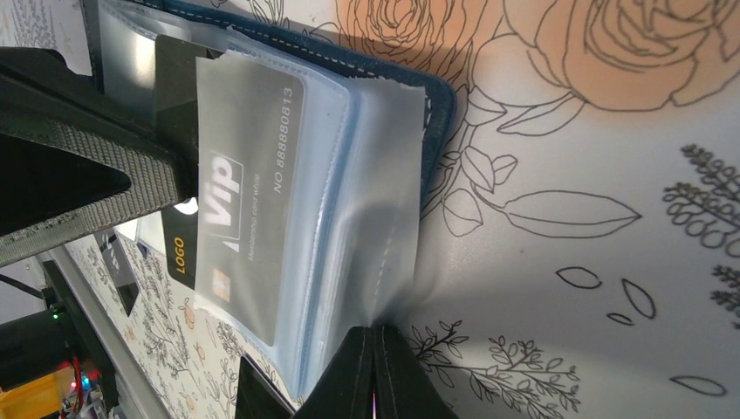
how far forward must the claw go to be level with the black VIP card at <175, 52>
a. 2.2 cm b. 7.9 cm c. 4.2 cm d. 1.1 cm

c

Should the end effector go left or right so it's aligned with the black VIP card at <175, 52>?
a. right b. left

b

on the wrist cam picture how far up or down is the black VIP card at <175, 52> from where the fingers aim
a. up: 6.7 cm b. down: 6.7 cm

a

